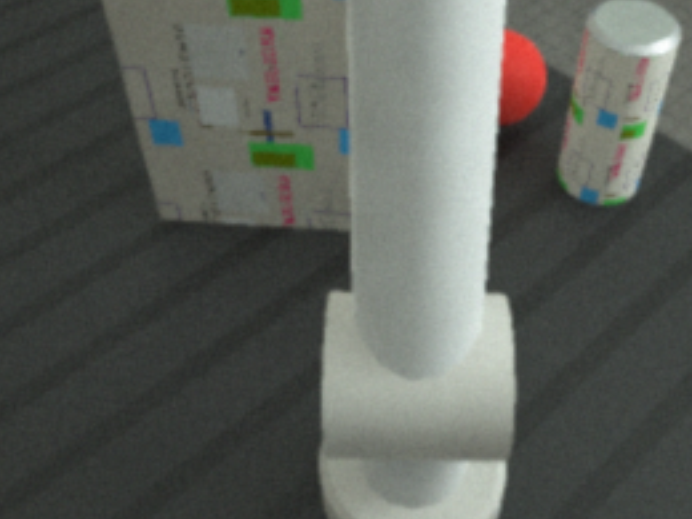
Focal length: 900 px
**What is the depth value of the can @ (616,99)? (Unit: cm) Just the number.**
51.2

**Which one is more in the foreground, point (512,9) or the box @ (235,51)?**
box @ (235,51)

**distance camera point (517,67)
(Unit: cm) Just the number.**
58.9

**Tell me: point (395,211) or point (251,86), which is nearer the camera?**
point (395,211)

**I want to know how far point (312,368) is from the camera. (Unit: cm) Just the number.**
52.1

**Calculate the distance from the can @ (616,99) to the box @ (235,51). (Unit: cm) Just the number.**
22.2

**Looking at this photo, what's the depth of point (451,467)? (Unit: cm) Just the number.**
41.2

